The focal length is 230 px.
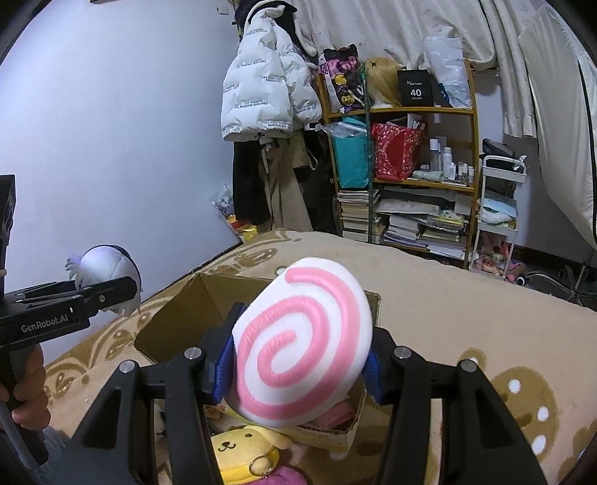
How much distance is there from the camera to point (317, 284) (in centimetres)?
9.6

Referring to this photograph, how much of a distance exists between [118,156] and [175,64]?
60.9 cm

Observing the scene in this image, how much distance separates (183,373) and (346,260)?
1.455ft

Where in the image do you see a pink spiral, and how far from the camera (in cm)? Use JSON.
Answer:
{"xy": [302, 348], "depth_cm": 8.1}

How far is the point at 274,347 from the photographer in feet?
0.275

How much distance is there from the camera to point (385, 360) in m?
0.074

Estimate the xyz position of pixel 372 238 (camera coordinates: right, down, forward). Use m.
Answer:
(0.341, -0.018, 1.050)

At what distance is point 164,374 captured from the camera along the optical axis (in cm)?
6.5

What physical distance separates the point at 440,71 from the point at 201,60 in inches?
49.58

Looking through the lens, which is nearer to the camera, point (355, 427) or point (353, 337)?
point (353, 337)

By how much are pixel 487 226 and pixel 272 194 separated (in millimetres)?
1040

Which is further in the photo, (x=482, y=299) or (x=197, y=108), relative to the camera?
(x=197, y=108)

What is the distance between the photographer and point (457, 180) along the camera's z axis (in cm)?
82.5

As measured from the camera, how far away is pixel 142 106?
0.854 meters

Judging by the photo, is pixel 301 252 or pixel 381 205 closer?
pixel 301 252

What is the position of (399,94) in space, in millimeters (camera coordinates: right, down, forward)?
(438, -643, 799)

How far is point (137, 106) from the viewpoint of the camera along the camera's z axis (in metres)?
0.834

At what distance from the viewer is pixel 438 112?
0.713m
